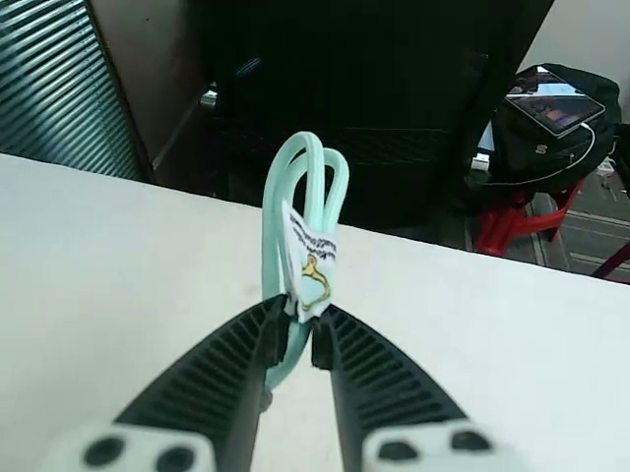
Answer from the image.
In camera coordinates, the spot at (357,338) has a depth of 12 centimetres.
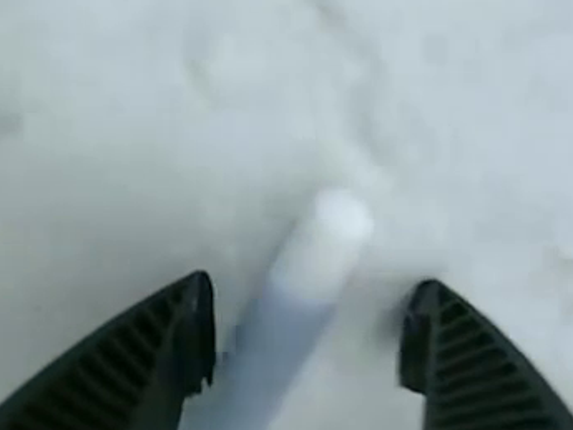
In camera coordinates, the spot at (321,53) has a depth of 12 centimetres.
